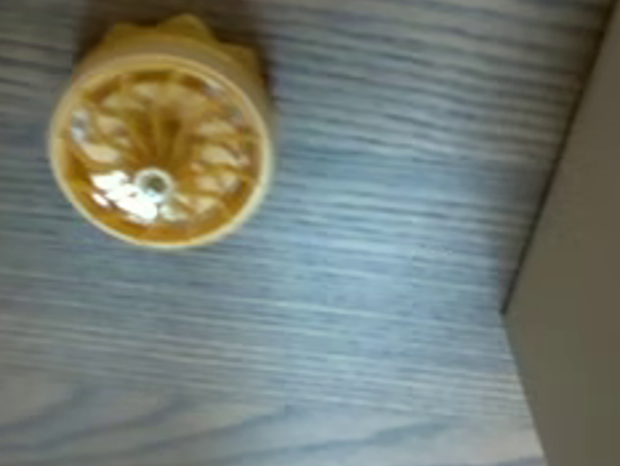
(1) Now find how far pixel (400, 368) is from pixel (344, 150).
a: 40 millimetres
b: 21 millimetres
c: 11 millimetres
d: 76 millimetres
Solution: d
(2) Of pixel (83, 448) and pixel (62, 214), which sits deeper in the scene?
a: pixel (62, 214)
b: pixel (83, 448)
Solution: b
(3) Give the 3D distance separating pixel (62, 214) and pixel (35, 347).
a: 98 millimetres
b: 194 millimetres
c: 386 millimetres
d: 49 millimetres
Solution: d
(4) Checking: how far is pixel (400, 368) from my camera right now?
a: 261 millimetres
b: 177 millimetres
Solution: a
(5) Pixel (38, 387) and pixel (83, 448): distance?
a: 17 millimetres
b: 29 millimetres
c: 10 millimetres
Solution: b
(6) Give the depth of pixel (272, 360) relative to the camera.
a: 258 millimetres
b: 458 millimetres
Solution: a
